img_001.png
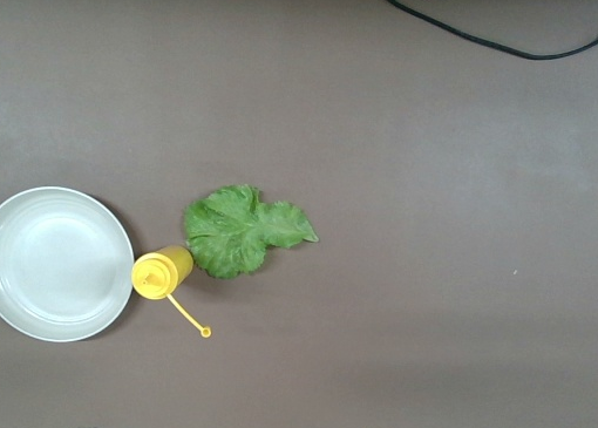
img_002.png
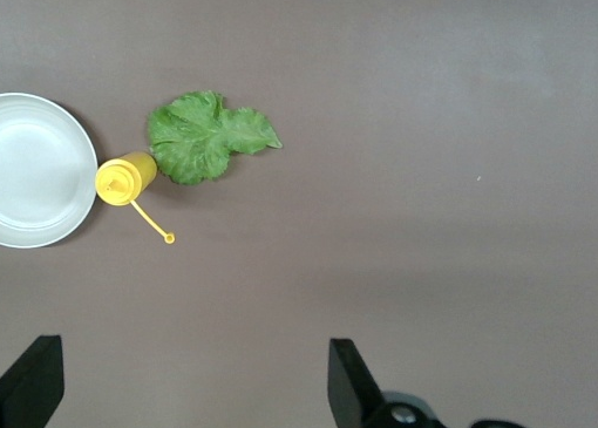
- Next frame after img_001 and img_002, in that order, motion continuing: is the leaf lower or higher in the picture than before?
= higher
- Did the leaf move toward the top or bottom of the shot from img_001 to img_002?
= top
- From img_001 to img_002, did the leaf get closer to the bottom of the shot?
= no
